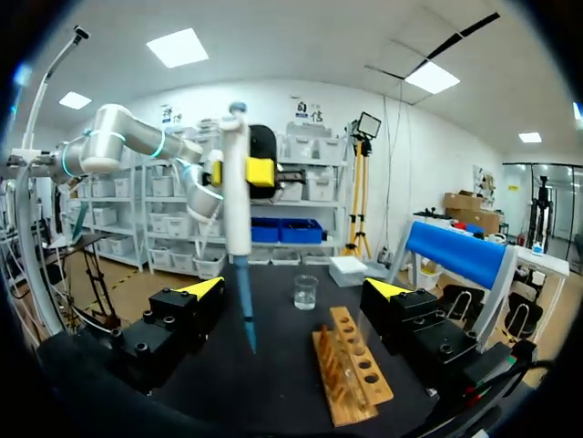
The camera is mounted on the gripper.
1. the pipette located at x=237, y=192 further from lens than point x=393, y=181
No.
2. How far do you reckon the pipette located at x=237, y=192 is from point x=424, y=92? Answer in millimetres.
It comes to 3158 millimetres.
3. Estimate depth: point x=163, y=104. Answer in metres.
Roughly 2.066 metres from the viewpoint.
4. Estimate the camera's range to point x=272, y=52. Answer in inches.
62.7 inches, roughly.
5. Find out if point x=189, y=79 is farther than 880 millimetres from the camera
Yes.
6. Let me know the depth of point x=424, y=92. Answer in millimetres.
Somewhere near 1919 millimetres.
